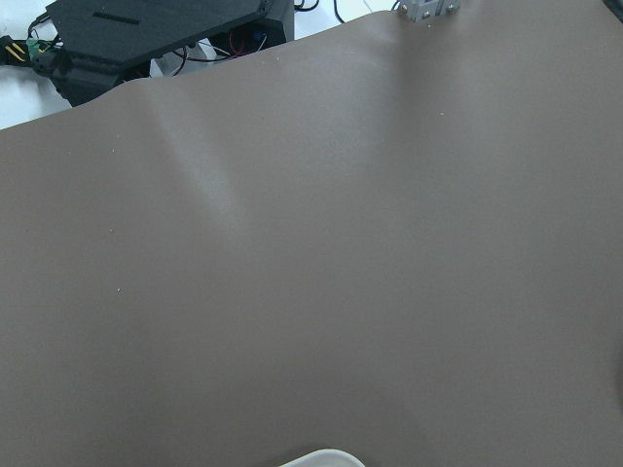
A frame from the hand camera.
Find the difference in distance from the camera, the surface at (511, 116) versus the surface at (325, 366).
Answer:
112mm
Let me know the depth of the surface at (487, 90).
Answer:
490mm
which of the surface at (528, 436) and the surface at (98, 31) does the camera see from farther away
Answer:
the surface at (98, 31)
